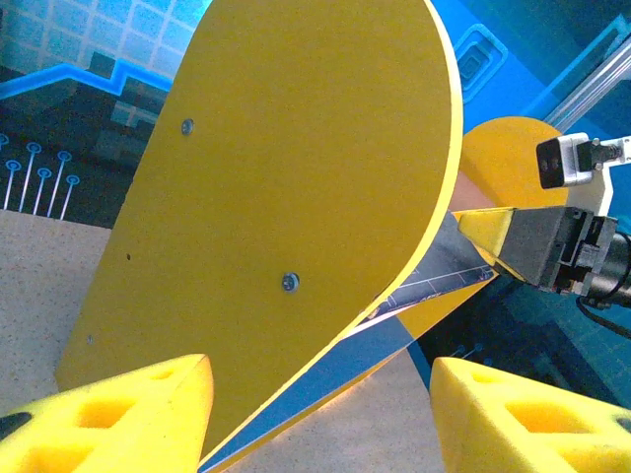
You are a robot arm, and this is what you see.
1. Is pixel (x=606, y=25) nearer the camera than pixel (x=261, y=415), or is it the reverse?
pixel (x=261, y=415)
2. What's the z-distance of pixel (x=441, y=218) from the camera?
15 cm
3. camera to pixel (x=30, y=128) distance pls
51 cm
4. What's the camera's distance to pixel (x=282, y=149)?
19 cm
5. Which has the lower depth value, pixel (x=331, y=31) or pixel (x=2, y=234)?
pixel (x=331, y=31)
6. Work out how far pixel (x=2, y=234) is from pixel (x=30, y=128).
16 cm
